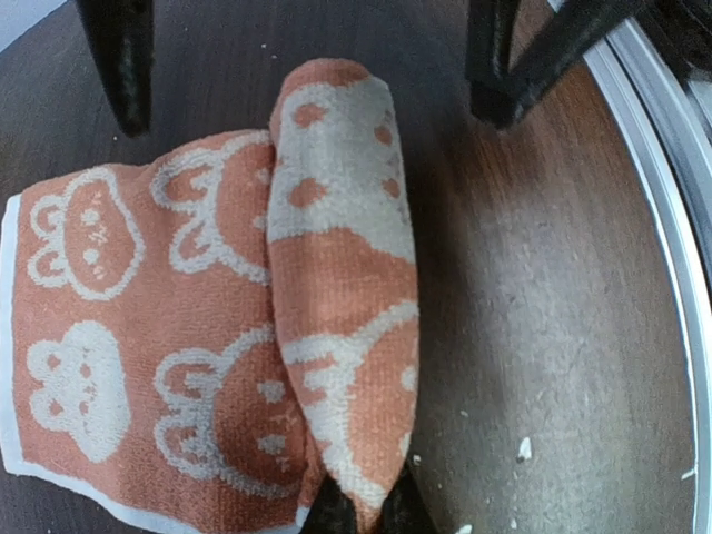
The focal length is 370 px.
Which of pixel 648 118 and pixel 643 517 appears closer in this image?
pixel 643 517

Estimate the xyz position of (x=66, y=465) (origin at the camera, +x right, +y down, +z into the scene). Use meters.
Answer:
(-0.103, 0.064, 0.089)

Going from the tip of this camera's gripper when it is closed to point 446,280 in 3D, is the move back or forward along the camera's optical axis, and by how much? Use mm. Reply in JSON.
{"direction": "forward", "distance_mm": 21}

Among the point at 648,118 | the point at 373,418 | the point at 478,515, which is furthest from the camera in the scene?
the point at 648,118

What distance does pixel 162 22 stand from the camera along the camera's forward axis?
16.9cm

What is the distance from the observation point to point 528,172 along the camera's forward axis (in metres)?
0.119

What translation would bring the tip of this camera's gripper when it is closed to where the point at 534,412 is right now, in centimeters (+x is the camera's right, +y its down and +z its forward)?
(5.0, -1.2, 0.8)

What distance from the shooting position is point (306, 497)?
85 mm

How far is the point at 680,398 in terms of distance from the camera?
94 mm

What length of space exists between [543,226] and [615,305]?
3.7 centimetres

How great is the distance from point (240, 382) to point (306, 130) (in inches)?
2.49

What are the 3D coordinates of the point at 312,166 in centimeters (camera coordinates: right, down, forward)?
(-1.2, -2.5, 7.9)

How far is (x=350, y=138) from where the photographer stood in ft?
0.270

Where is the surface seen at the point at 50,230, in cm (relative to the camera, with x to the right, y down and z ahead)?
(-11.5, -1.7, 10.2)

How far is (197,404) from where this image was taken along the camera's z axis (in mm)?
88

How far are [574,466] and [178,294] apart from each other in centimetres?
13.0

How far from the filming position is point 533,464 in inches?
3.83

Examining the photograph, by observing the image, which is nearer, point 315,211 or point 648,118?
point 315,211

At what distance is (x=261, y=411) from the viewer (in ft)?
0.291

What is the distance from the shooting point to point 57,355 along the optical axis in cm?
9.6

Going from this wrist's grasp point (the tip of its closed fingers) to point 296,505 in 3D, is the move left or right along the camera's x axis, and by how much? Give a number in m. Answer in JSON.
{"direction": "left", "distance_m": 0.020}

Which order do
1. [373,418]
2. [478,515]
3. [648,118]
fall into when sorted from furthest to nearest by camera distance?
[648,118] > [478,515] > [373,418]

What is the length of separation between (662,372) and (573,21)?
11.1cm

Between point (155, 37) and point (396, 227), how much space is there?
0.662ft

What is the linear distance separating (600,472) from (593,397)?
0.026 meters

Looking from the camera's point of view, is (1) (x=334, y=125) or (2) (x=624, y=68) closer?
(1) (x=334, y=125)

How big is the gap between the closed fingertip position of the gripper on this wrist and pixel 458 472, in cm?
2.8
